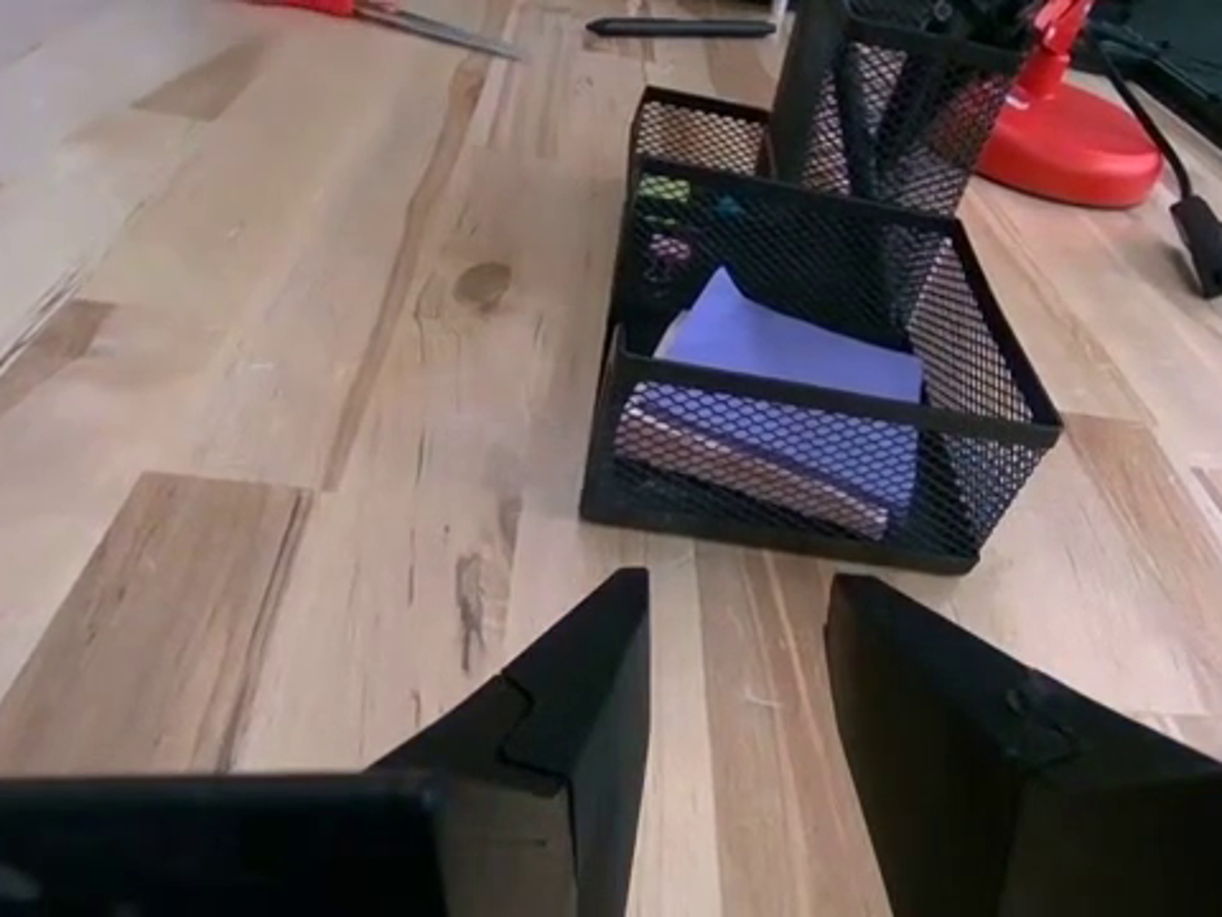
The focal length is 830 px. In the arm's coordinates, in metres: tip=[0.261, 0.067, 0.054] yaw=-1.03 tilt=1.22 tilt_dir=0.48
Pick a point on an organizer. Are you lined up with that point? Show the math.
Organizer: pixel (752, 459)
Where the gripper would land, going straight down: (663, 837)
Error right in the image ≈ 0.018 m
Error up in the image ≈ 0.086 m
Image right, in the arm's axes = (cos(yaw), sin(yaw)) = (cos(-1.03), sin(-1.03)) = (0.515, -0.857)
Image up, in the arm's axes = (-sin(yaw), cos(yaw)) = (0.857, 0.515)
Move = error right · image right + error up · image up = 0.018 · (0.515, -0.857) + 0.086 · (0.857, 0.515) = (0.083, 0.029) m
New position = tip + move = (0.261, 0.067) + (0.083, 0.029) = (0.344, 0.096) m
Length of the move = √(0.083² + 0.029²) = 0.088 m
Lined up (within 0.02 m)? 0.088 ≥ 0.02, so no
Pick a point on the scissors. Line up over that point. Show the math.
Scissors: pixel (454, 36)
Where the gripper would land, going straight down: (663, 837)
Error right in the image ≈ -0.121 m
Error up in the image ≈ 0.413 m
Image right, in the arm's axes = (cos(yaw), sin(yaw)) = (cos(-1.03), sin(-1.03)) = (0.515, -0.857)
Image up, in the arm's axes = (-sin(yaw), cos(yaw)) = (0.857, 0.515)
Move = error right · image right + error up · image up = -0.121 · (0.515, -0.857) + 0.413 · (0.857, 0.515) = (0.292, 0.316) m
New position = tip + move = (0.261, 0.067) + (0.292, 0.316) = (0.553, 0.383) m
Length of the move = √(0.292² + 0.316²) = 0.430 m
Already lined up (within 0.02 m)? 0.430 ≥ 0.02, so no
